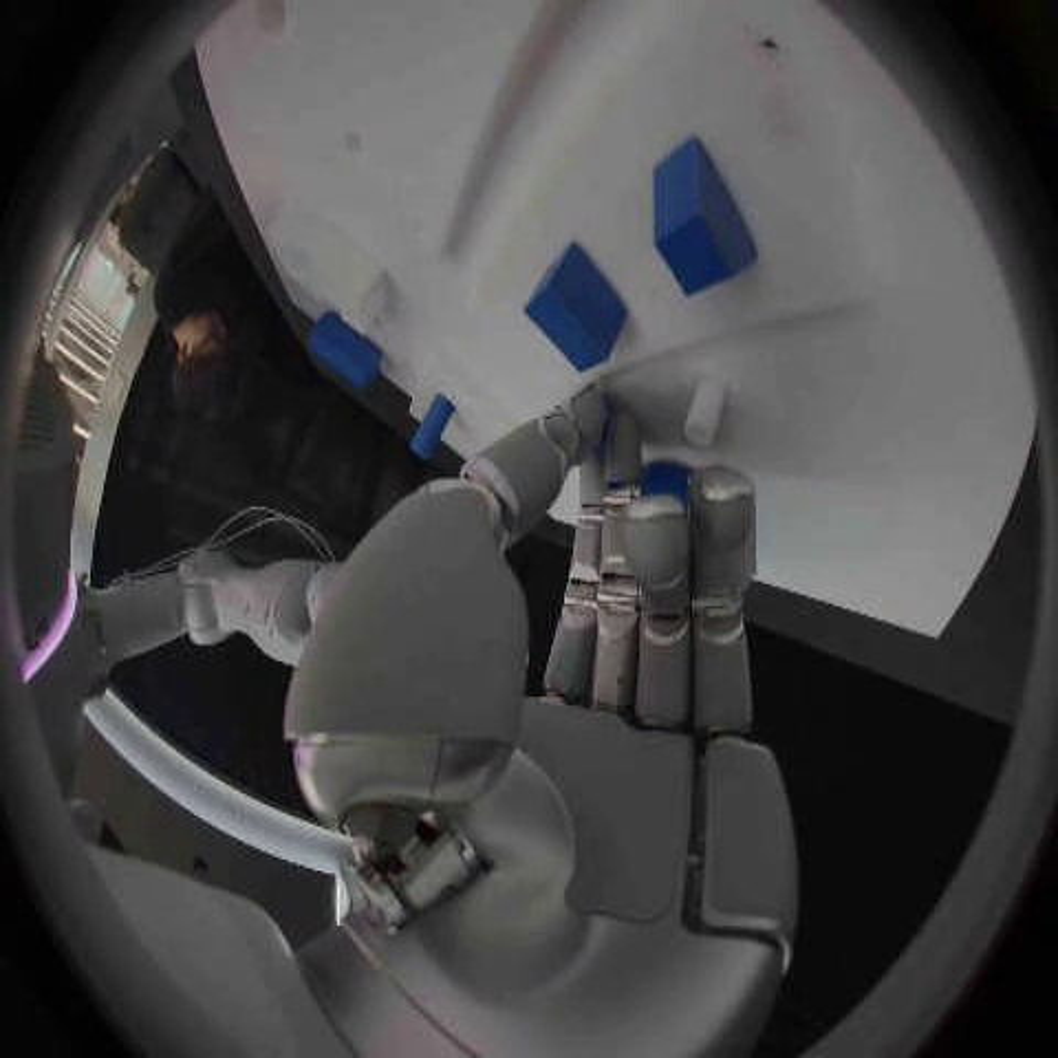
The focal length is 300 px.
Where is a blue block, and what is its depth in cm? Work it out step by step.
Position in the image: (574, 303)
Edges: (548, 273), (612, 346)
Span in pixels = √((612 − 548)² + (346 − 273)²) = 97 px
Physical span ≈ 2.0 cm
Depth = focal length × physical span / span in pixels = 300 × 2.0 / 97 = 6.2 cm
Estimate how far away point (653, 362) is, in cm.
8.9
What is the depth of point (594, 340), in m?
0.06
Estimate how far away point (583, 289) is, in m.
0.06
